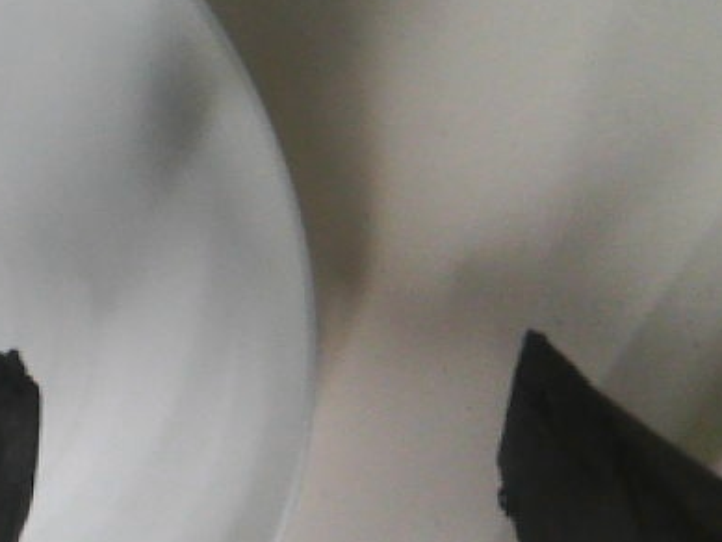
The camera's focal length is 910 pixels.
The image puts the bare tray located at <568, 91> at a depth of 5.7 inches.
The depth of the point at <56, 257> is 6.1 inches.
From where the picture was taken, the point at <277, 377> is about 6.0 inches away.
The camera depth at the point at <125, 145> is 5.8 inches.
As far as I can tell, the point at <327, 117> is 5.9 inches from the camera.
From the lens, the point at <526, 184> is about 5.9 inches away.
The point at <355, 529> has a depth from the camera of 6.4 inches.
